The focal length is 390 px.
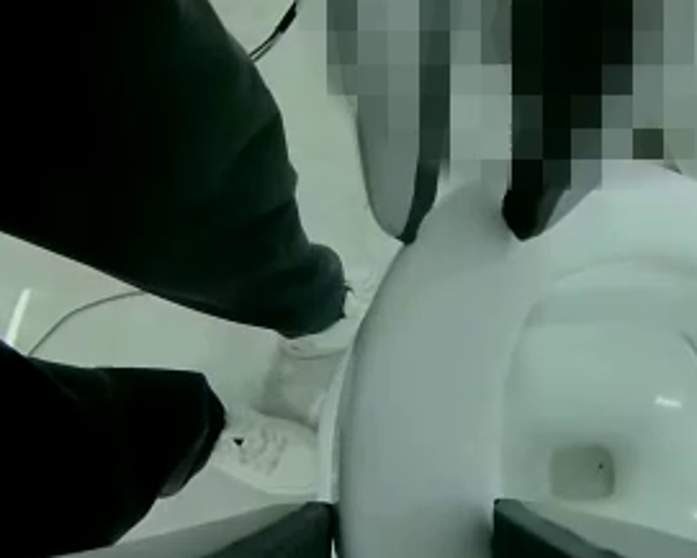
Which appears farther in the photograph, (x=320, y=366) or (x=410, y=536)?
(x=320, y=366)

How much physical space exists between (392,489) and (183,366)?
2.208 feet

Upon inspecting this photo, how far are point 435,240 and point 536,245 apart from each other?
1.60 inches

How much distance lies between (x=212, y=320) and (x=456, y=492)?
26.69 inches

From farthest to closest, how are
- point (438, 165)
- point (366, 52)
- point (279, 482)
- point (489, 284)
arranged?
point (279, 482)
point (489, 284)
point (438, 165)
point (366, 52)

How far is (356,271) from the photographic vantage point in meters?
0.695

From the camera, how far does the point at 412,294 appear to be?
0.127 metres

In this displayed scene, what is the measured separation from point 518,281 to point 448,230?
3.2 cm

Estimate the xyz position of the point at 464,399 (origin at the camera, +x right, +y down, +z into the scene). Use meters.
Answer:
(0.036, 0.038, 0.115)

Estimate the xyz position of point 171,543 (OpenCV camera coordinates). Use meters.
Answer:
(-0.040, 0.055, 0.071)

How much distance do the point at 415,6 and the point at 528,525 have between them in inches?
4.97

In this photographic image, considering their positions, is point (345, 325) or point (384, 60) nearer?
point (384, 60)

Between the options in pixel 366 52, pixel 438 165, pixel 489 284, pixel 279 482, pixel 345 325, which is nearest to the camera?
pixel 366 52

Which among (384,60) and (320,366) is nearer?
(384,60)

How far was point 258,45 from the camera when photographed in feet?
3.638

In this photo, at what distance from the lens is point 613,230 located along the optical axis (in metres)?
0.142

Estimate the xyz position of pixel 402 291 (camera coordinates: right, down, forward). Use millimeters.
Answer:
(18, 4, 128)

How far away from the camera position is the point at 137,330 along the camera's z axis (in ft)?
2.422

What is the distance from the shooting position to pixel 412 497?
0.335ft

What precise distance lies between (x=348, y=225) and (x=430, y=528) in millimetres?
705

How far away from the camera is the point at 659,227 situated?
139 millimetres

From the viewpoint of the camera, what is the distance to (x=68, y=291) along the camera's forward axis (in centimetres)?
80.9

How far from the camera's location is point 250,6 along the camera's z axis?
123.6 centimetres
